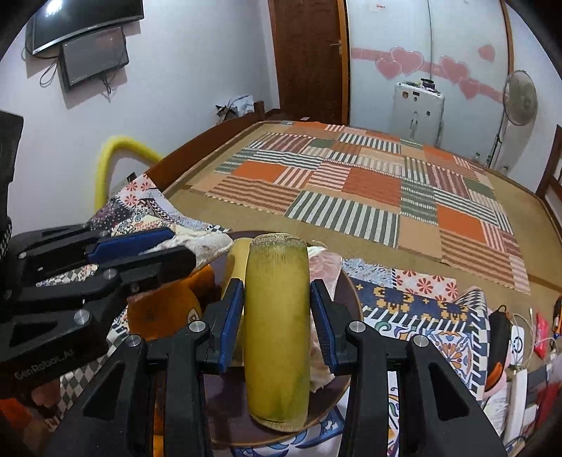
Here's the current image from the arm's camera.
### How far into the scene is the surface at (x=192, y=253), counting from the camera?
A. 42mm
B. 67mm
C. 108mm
C. 108mm

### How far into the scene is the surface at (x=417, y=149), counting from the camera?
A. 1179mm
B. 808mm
B. 808mm

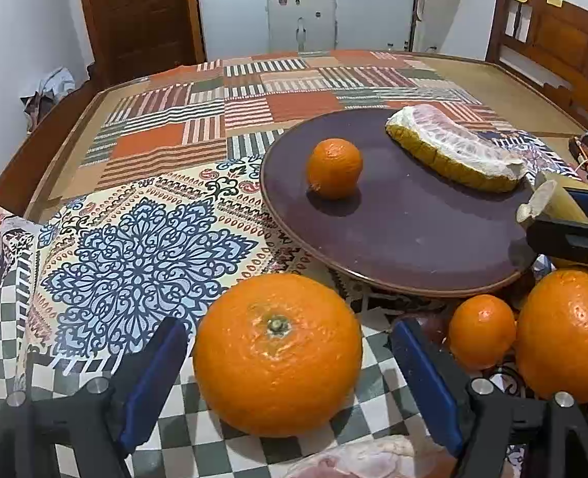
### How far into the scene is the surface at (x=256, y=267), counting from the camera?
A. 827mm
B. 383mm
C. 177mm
C. 177mm

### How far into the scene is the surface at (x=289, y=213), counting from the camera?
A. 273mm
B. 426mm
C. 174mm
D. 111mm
C. 174mm

